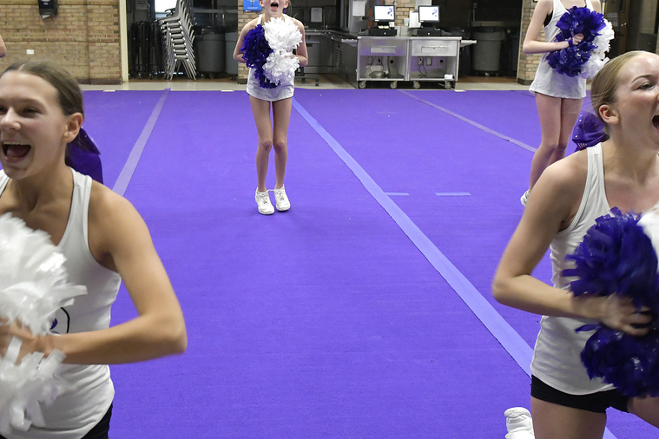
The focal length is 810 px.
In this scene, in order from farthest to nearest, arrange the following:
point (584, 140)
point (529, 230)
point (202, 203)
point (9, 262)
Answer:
point (202, 203), point (584, 140), point (529, 230), point (9, 262)

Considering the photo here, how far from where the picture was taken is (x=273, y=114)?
6.42 m

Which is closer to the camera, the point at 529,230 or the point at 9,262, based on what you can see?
the point at 9,262

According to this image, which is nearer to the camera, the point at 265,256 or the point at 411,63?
the point at 265,256

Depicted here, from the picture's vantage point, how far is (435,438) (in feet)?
10.2

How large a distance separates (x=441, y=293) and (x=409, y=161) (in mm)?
4075

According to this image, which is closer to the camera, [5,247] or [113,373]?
[5,247]

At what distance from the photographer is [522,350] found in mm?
3919

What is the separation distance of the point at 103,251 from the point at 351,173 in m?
6.02

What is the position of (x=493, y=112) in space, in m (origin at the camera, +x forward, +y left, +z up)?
(12.81, -2.54, 1.66)

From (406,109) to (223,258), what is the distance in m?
8.29

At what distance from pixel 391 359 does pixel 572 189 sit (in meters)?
1.64

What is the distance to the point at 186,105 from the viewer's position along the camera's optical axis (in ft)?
43.5

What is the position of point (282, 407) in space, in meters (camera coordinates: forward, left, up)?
(3.28, 0.19, -0.77)

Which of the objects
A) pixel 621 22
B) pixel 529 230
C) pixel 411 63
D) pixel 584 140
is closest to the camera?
pixel 529 230

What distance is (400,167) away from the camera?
27.2 feet

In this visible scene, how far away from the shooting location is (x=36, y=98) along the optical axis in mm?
1971

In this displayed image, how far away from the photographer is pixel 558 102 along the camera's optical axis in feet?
19.5

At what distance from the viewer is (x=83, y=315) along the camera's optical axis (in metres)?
2.10

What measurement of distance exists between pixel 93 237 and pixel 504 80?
17.7m

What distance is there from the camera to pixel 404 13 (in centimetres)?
1703

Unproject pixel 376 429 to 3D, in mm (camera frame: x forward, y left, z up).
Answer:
(3135, -179, -817)

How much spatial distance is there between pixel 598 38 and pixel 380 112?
7.02 m
